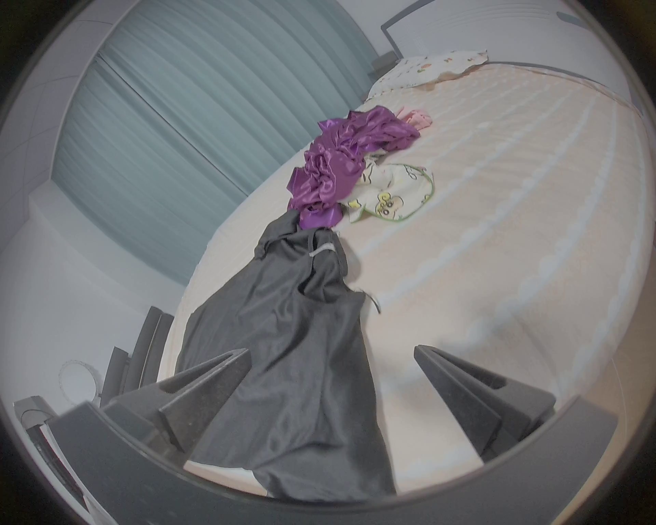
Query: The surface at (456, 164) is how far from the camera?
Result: 20.9 cm
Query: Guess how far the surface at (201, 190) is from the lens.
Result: 138.0 cm
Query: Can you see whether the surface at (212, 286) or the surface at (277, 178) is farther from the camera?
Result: The surface at (277, 178)
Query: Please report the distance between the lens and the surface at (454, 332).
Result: 11.9 cm
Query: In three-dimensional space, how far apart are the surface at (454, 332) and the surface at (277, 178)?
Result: 102.9 cm
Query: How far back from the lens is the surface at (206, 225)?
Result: 162.0 cm
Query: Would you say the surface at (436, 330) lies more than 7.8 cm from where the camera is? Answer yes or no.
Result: Yes
